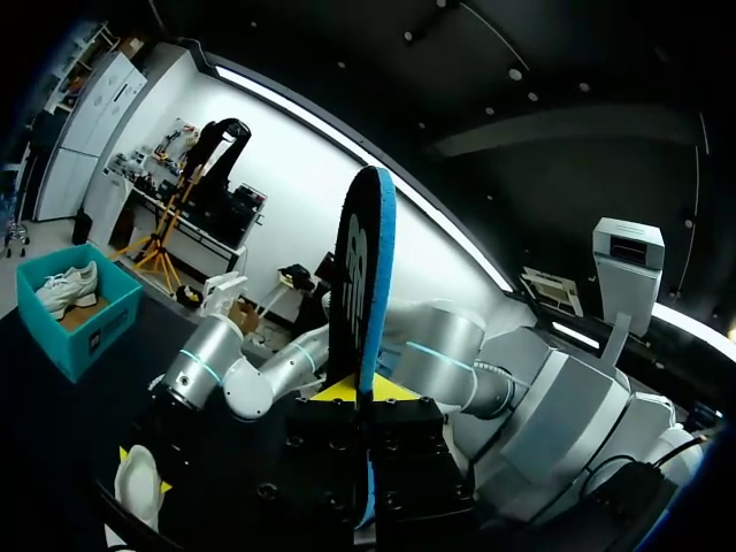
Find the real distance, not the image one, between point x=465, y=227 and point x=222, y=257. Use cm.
348.6 cm.
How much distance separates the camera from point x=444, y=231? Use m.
3.818 m.
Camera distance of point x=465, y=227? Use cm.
347.2 cm.
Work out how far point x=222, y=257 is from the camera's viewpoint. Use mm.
2709 mm.
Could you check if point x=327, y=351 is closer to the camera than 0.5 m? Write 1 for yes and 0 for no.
0
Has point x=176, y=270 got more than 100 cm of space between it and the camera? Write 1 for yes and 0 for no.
1
